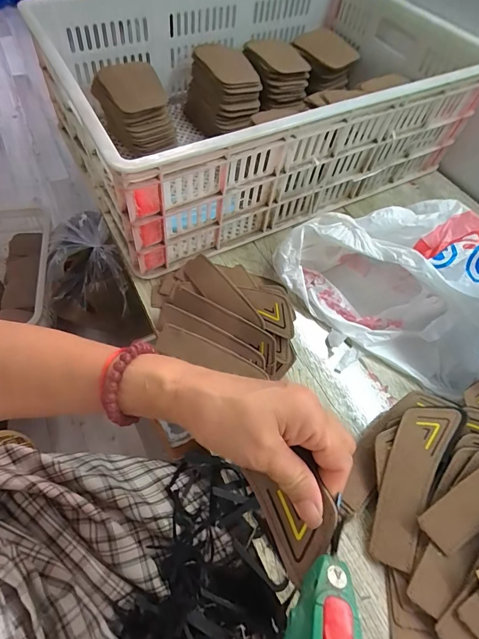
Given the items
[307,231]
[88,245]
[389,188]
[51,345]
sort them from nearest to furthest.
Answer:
[51,345] < [307,231] < [389,188] < [88,245]

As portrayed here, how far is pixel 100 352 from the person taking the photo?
248 millimetres

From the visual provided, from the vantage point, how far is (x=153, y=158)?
1.113ft

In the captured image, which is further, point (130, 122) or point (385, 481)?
point (130, 122)

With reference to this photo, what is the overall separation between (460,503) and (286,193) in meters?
0.412

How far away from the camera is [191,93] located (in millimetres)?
678

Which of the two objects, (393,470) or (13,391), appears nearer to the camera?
(13,391)

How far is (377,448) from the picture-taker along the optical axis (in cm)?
38.7

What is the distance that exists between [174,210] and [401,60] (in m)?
0.564

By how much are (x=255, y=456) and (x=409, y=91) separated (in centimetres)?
49.7

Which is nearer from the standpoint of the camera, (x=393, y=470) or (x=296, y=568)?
(x=296, y=568)

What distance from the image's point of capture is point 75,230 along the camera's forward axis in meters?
0.933

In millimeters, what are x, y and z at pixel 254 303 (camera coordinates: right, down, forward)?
(15, -20, 438)

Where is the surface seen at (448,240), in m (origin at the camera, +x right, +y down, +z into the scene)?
(0.265, -0.102, 0.479)

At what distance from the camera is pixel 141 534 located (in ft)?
1.170

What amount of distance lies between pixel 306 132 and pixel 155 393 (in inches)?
14.36

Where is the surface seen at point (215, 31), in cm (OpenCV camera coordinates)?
(-4.9, -56.4, 68.5)

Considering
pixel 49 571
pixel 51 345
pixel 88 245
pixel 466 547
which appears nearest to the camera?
pixel 51 345

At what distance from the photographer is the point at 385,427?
0.398 m

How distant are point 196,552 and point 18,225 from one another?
1133mm

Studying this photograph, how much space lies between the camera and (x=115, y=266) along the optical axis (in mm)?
879

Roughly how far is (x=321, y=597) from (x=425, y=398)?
27.6cm

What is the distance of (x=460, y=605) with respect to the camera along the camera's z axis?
0.324m
